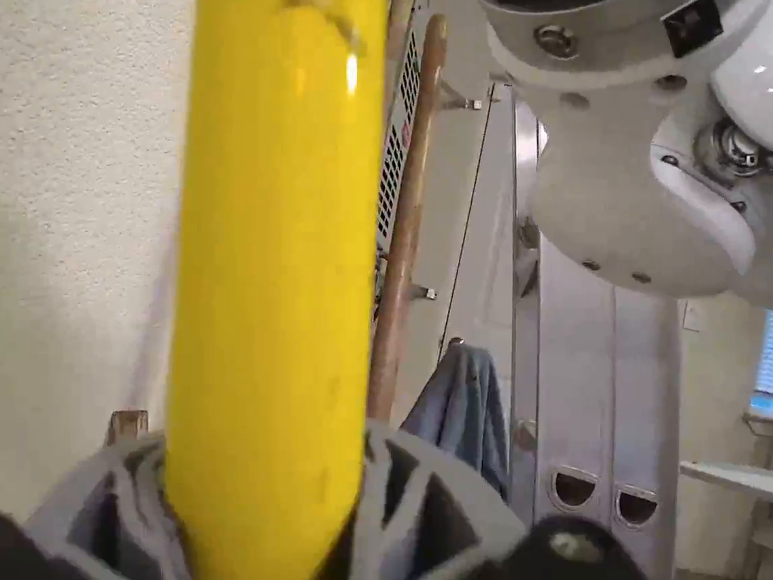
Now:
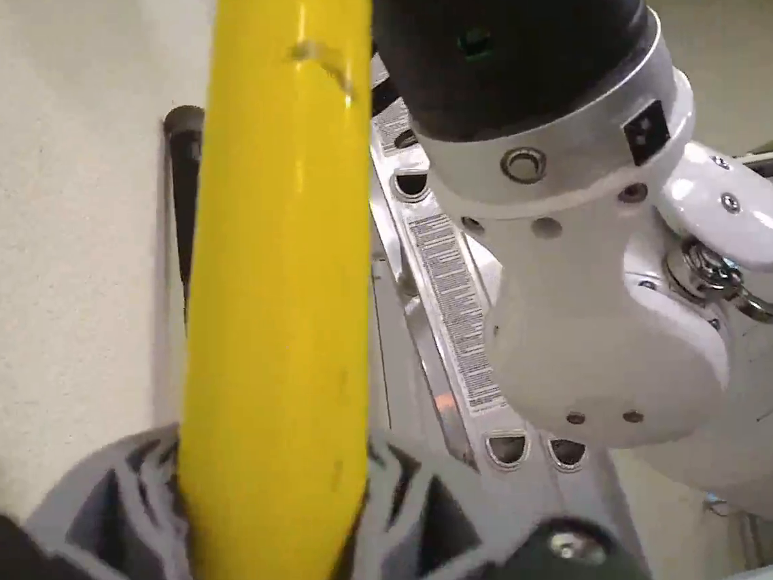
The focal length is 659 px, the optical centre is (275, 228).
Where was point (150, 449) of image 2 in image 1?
on the gripper
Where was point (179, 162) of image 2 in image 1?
out of view
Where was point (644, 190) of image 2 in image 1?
moved
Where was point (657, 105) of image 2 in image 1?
moved
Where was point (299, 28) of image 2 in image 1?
moved
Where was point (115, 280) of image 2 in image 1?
out of view
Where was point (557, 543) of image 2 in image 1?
on the gripper
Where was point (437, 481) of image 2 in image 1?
on the gripper
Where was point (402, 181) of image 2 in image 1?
out of view
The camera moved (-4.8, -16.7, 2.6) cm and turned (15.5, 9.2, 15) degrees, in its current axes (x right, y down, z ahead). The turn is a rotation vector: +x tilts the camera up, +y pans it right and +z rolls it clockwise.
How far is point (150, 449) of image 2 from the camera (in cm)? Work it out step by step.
Match in image 1: it moves with the camera, so can't triangulate
Depth ≈ 10.3 cm
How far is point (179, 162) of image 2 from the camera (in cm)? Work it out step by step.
Match in image 1: out of view, so can't triangulate
Depth ≈ 57.8 cm
